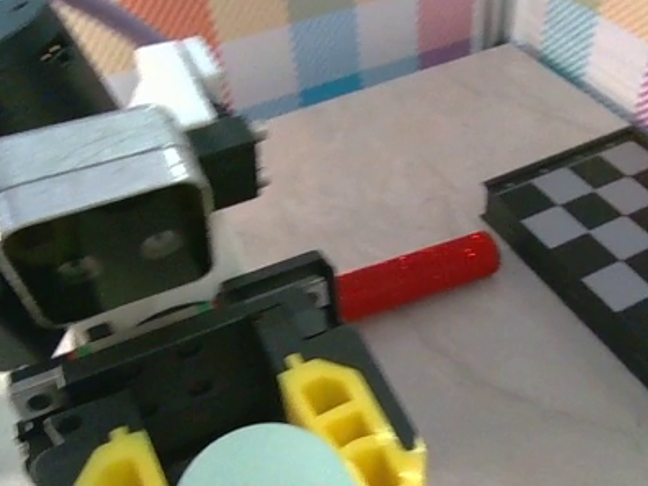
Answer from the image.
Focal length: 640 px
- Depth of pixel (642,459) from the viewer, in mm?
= 414
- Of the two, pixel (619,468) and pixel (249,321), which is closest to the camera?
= pixel (249,321)
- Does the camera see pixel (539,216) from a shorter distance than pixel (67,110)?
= Nope.
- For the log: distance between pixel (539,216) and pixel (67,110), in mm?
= 423
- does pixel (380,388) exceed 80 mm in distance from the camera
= Yep.
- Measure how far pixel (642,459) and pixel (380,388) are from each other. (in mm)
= 341
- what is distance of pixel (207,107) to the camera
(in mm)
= 156
